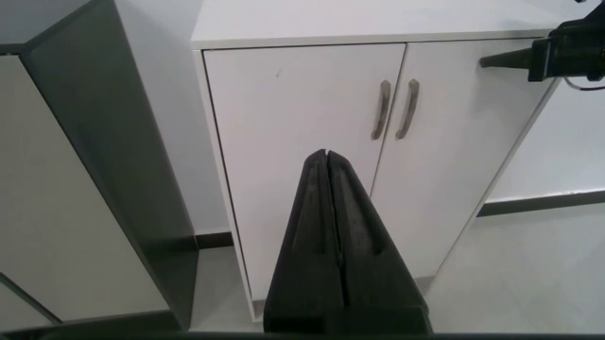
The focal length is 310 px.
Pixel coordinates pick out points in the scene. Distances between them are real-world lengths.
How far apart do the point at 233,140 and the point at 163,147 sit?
1.648ft

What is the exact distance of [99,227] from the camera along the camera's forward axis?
675 millimetres

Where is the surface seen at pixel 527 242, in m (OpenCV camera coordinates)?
(0.962, 0.290, 1.301)

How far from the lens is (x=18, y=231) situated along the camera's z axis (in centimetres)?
66.2

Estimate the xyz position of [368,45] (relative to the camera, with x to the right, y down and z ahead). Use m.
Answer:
(0.098, -0.189, 0.454)

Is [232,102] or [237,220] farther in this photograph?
[237,220]

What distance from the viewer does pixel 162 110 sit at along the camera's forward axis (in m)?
0.869

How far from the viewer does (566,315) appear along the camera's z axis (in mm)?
1088

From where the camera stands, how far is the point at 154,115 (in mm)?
876

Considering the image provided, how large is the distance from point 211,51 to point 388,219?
54.9 cm

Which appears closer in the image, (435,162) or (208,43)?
(208,43)

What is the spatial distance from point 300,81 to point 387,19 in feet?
0.572

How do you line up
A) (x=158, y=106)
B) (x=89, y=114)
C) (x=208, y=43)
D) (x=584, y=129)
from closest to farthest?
1. (x=208, y=43)
2. (x=89, y=114)
3. (x=158, y=106)
4. (x=584, y=129)

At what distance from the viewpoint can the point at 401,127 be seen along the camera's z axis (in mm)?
560

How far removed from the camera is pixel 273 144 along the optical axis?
558 mm

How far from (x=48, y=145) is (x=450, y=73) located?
0.681 metres

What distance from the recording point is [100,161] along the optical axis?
594mm

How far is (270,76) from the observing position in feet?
1.523

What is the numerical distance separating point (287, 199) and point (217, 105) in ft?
0.877

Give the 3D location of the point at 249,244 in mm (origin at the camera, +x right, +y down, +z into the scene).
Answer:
(-132, 175, 772)

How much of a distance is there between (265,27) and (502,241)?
133.9 cm

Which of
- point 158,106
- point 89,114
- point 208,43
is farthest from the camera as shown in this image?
point 158,106
